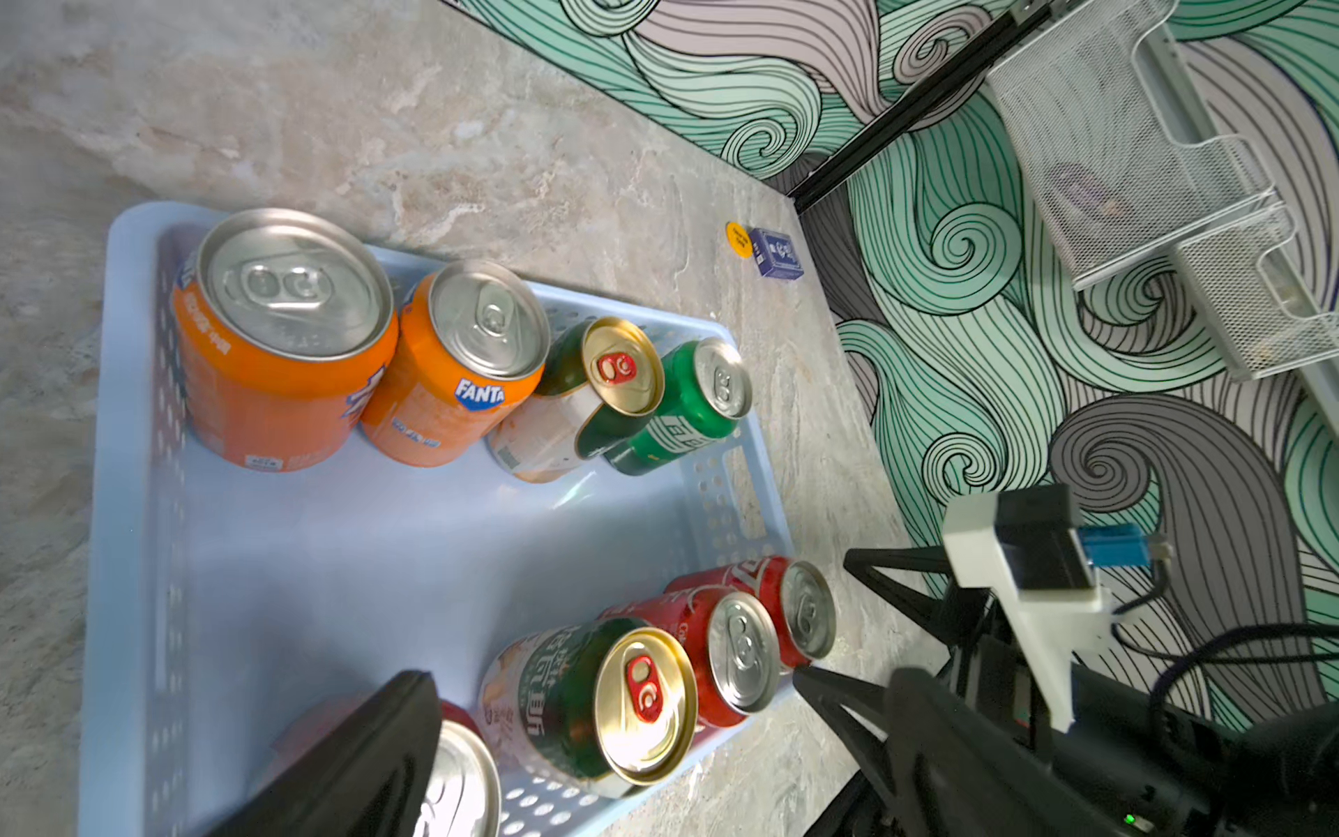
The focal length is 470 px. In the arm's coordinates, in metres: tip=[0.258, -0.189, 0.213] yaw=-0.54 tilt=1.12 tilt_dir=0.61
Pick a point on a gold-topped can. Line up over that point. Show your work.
Gold-topped can: pixel (588, 692)
Going straight down, the gripper lands at: (404, 696)
Offset right in the picture ≈ 0.039 m
Offset up in the picture ≈ 0.000 m
Picture right, in the arm's axes = (cos(yaw), sin(yaw)) = (cos(-0.54), sin(-0.54)) = (0.858, -0.514)
Picture up, in the arm's axes = (-sin(yaw), cos(yaw)) = (0.514, 0.858)
Move = offset right × picture right + offset up × picture up = 0.039 × (0.858, -0.514) + 0.000 × (0.514, 0.858) = (0.033, -0.020) m
Target = tip + move = (0.258, -0.189) + (0.033, -0.020) = (0.291, -0.209) m
Length of the move = √(0.033² + (-0.020)²) = 0.039 m
Lined up before the move (within 0.02 m)? 0.039 ≥ 0.02, so no
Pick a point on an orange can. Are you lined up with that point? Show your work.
Orange can: pixel (281, 294)
Going straight down, the gripper lands at: (404, 696)
Offset right in the picture ≈ -0.091 m
Offset up in the picture ≈ 0.110 m
Picture right, in the arm's axes = (cos(yaw), sin(yaw)) = (cos(-0.54), sin(-0.54)) = (0.858, -0.514)
Picture up, in the arm's axes = (-sin(yaw), cos(yaw)) = (0.514, 0.858)
Move = offset right × picture right + offset up × picture up = -0.091 × (0.858, -0.514) + 0.110 × (0.514, 0.858) = (-0.022, 0.141) m
Target = tip + move = (0.258, -0.189) + (-0.022, 0.141) = (0.236, -0.048) m
Length of the move = √((-0.022)² + 0.141²) = 0.143 m
Lined up (within 0.02 m)? 0.143 ≥ 0.02, so no
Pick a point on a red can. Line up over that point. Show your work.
Red can: pixel (718, 620)
Going straight down, the gripper lands at: (404, 696)
Offset right in the picture ≈ 0.113 m
Offset up in the picture ≈ 0.031 m
Picture right, in the arm's axes = (cos(yaw), sin(yaw)) = (cos(-0.54), sin(-0.54)) = (0.858, -0.514)
Picture up, in the arm's axes = (-sin(yaw), cos(yaw)) = (0.514, 0.858)
Move = offset right × picture right + offset up × picture up = 0.113 × (0.858, -0.514) + 0.031 × (0.514, 0.858) = (0.113, -0.031) m
Target = tip + move = (0.258, -0.189) + (0.113, -0.031) = (0.371, -0.220) m
Length of the move = √(0.113² + (-0.031)²) = 0.117 m
Lined up before the move (within 0.02 m)? 0.117 ≥ 0.02, so no
